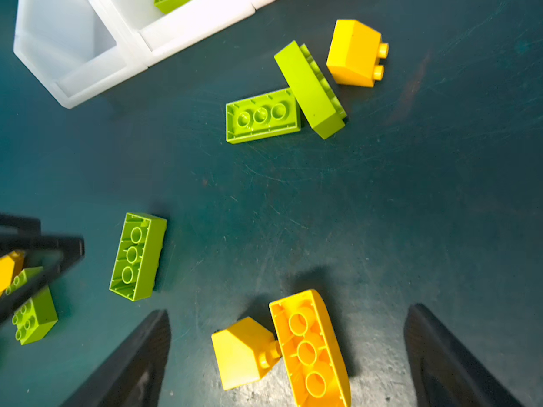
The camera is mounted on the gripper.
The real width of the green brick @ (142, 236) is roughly 3.8 centimeters.
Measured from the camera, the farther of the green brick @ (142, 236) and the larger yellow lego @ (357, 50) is the green brick.
